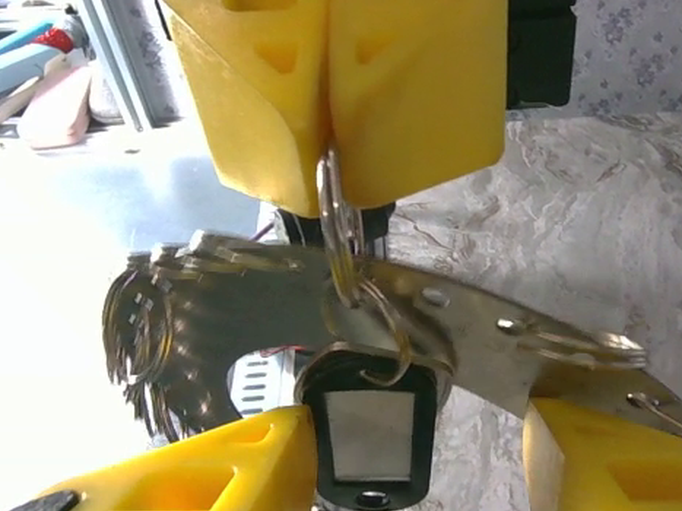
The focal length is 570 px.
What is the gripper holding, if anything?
A metal ring
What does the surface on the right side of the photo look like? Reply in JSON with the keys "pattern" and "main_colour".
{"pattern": "marbled", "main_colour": "grey"}
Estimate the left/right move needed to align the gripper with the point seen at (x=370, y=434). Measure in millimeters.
My estimate is 8 millimetres to the left.
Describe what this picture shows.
Yellow gripper fingers pinch a metal ring near a curved metal strip with holes, with a dark tag hanging below and a bunch of metal rings on the left.
